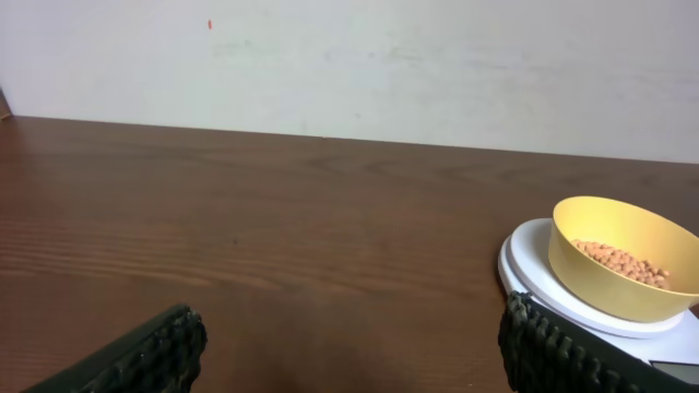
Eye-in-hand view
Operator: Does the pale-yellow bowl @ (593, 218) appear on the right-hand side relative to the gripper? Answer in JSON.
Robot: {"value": true}
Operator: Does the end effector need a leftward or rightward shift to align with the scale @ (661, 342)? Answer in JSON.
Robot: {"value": "right"}
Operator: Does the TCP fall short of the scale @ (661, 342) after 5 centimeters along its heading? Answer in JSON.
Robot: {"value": true}
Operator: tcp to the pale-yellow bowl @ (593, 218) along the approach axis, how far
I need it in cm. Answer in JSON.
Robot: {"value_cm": 21.9}
